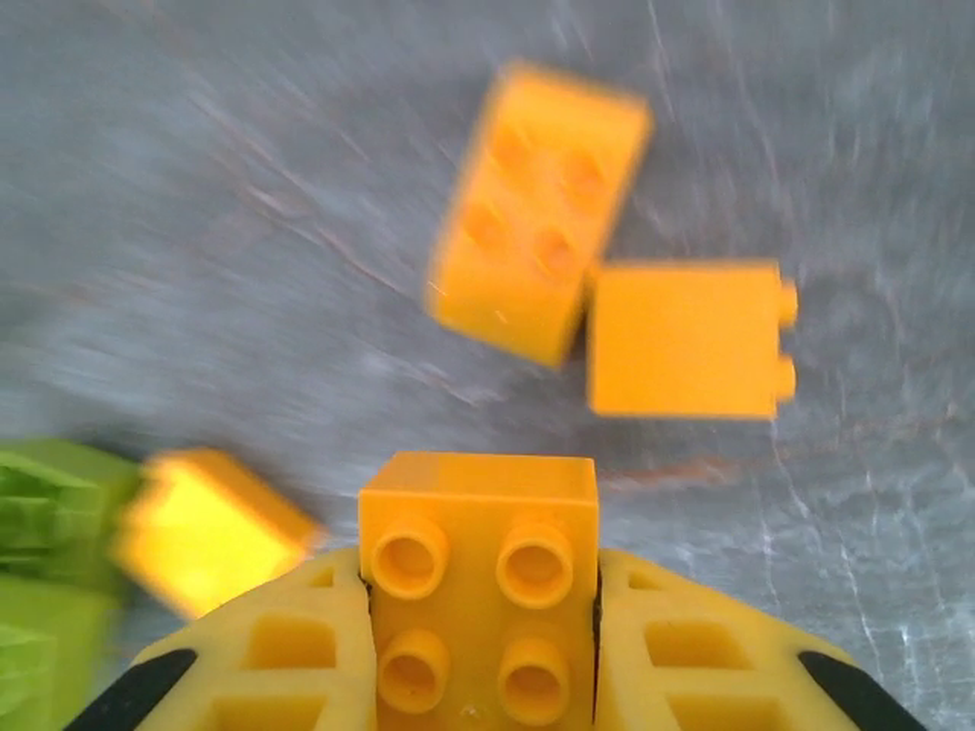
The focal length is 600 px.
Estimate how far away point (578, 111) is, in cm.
12.5
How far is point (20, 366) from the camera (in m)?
0.170
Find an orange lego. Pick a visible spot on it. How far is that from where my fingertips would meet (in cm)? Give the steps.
Where the fingertips would meet: pixel (496, 584), depth ~ 9.3 cm
Orange lego: pixel (480, 510), depth ~ 7.9 cm
Forward = object depth - fingertip depth = 7.9 - 9.3 = -1.4 cm
Right of the fingertips ~ -0.2 cm
Down from the fingertips ~ -1.5 cm
Distance = sqrt(forward**2 + right**2 + down**2) = sqrt((-1.4)**2 + (-0.2)**2 + (-1.5)**2) = 2.1 cm
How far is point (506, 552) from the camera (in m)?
0.075
